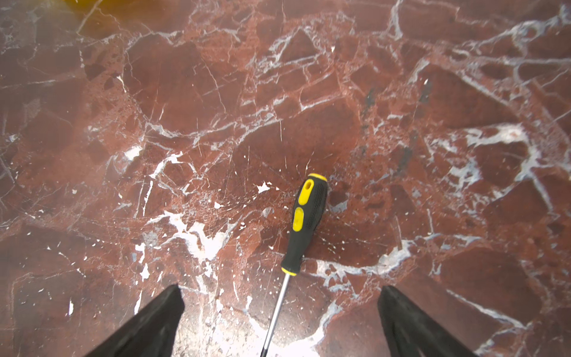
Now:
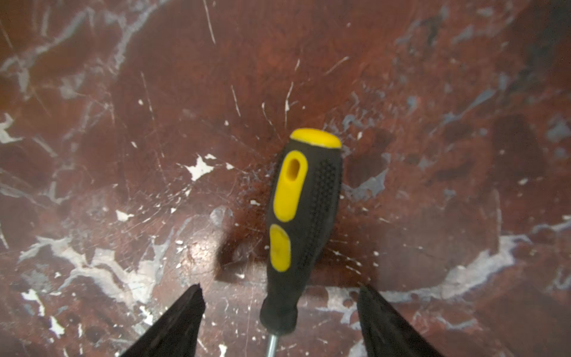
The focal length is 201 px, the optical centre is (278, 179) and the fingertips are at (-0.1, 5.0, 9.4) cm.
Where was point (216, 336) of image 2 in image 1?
[247, 289]
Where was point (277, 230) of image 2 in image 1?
[298, 209]
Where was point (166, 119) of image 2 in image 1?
[254, 164]
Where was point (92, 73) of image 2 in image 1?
[228, 142]
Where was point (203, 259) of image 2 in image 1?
[252, 235]
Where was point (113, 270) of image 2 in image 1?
[199, 236]
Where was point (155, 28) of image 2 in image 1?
[259, 132]
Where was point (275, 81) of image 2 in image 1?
[303, 157]
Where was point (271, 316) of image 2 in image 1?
[288, 259]
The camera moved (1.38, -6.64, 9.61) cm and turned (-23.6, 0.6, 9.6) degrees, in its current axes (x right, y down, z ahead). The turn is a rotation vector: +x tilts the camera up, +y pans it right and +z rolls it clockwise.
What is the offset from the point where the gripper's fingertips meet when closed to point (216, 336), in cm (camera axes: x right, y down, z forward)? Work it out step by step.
Same point in image 1: (247, 289)
Lens distortion: small
Without the rotation = (247, 289) rotated by (23.6, -0.6, -9.6) degrees = (259, 200)
Parallax in y = 200 - 336 = -136 px
Pixels from centre = 200 - 179 = 21 px
Depth = (focal length * move down - pixels from centre * move ahead) / parallax = (201 * (-6.64) - 21 * 9.61) / (-136) = (-1334.64 - 201.81) / (-136) = -1536.45 / (-136) = 11.3 cm
Right of the camera ~ -3.4 cm
Down from the camera ~ 8.3 cm
From the fingertips = (right, down, depth) - fingertips = (-3.4, 8.3, 11.3) - (-0.1, 5.0, 9.4) = (-3.3, 3.3, 1.9) cm
Would closing now pinch that exact spot? no
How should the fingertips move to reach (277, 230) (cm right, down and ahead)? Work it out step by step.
Same point in image 1: (298, 209)
Lens distortion: small
Without the rotation = (298, 209) rotated by (23.6, -0.6, -9.6) degrees = (294, 121)
Parallax in y = 121 - 230 = -109 px
Pixels from centre = 121 - 179 = -58 px
Depth = (focal length * move down - pixels from centre * move ahead) / parallax = (201 * (-6.64) - (-58) * 9.61) / (-109) = (-1334.64 - (-557.38)) / (-109) = -777.26 / (-109) = 7.1 cm
Right of the camera = (x - centre x) * depth / focal length = (277 - 278) * 7.1 / 201 = 0.0 cm
Down from the camera = (y - centre y) * depth / focal length = (230 - 179) * 7.1 / 201 = 1.8 cm
From the fingertips = (right, down, depth) - fingertips = (0.0, 1.8, 7.1) - (-0.1, 5.0, 9.4) = (0.1, -3.2, -2.3) cm
Would closing now pinch that exact spot? no
